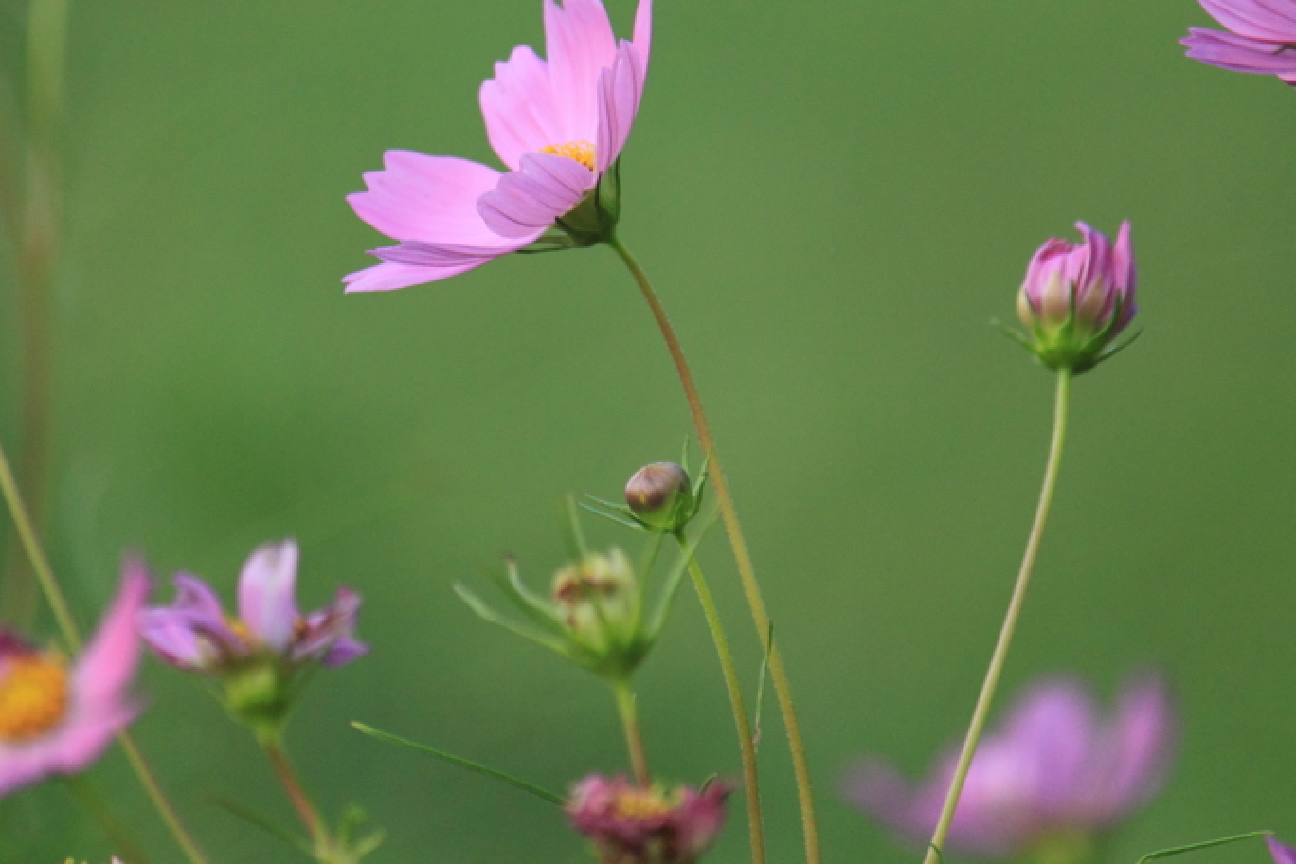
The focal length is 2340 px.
**How far away does the slender leaf located at column 463, row 764 sit from the point where this was shot (inches)?**
About 15 in.

